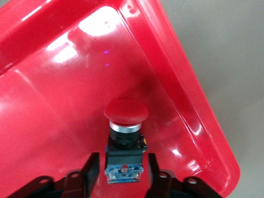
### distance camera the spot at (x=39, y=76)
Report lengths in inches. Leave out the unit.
5

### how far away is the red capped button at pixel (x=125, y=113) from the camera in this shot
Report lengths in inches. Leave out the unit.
5

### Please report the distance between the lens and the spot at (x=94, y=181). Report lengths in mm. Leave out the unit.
144

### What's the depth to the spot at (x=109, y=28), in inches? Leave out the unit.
5

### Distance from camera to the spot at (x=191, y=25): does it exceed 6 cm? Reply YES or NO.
YES.

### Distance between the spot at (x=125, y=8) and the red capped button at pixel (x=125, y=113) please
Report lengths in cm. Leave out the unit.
8

